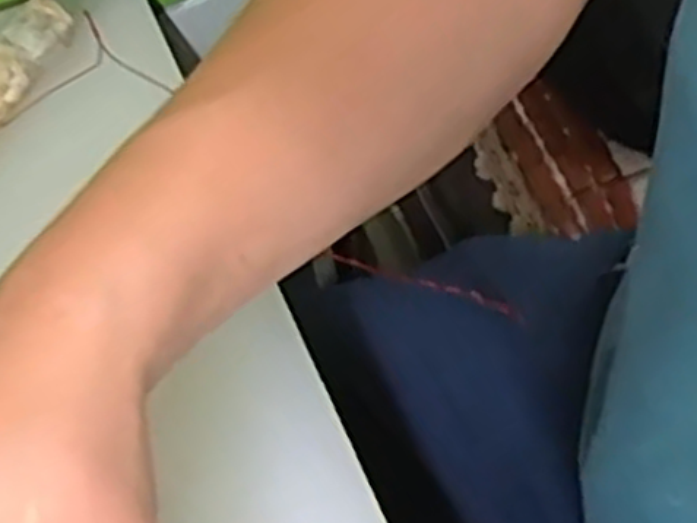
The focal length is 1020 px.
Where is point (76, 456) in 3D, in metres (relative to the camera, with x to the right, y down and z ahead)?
(-0.057, 0.041, 0.214)

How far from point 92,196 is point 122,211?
1.2cm

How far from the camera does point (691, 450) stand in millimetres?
289

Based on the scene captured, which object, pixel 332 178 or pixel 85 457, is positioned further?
pixel 332 178

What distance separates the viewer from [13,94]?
419mm

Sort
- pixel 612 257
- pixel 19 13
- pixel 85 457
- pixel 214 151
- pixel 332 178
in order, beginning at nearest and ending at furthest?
pixel 85 457
pixel 214 151
pixel 332 178
pixel 19 13
pixel 612 257

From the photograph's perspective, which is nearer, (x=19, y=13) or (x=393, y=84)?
(x=393, y=84)

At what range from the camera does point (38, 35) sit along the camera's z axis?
1.404 feet

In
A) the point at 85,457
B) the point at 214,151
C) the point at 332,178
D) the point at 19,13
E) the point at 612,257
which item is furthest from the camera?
the point at 612,257

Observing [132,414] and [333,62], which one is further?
[333,62]

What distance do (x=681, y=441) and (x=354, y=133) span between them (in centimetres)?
12.8

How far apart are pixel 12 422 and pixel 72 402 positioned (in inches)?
0.51

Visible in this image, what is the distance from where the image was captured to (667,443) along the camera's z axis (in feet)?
0.97

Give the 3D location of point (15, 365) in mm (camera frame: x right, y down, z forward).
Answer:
(-71, 22, 217)

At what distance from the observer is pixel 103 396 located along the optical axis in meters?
0.22

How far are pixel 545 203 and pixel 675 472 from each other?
1.199ft

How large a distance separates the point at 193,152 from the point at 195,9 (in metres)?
0.26

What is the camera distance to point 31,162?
16.39 inches

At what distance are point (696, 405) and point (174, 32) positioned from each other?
31.0 cm

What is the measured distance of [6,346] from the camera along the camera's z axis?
0.724ft

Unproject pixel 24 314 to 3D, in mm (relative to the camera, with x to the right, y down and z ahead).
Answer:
(-72, 12, 225)

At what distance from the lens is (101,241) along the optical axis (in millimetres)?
235

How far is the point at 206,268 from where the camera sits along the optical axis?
9.76 inches
